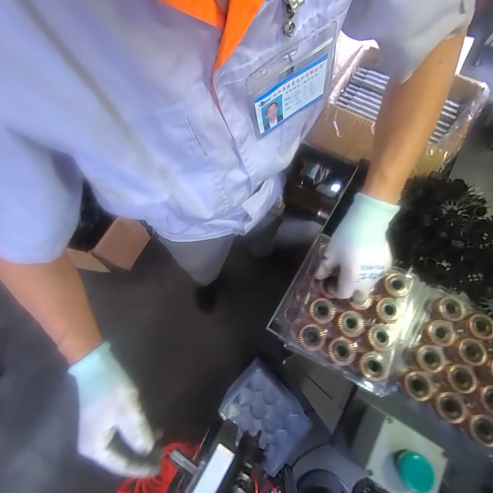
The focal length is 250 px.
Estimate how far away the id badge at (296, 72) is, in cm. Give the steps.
Edge pixels: (335, 22), (257, 138)
Physical size ≈ 14.8 cm
Size in pixels = √((335 − 257)² + (138 − 22)²) = 140 px
Distance from the camera = focal length × physical size / size in pixels = 250 × 14.8 / 140 = 26.4 cm
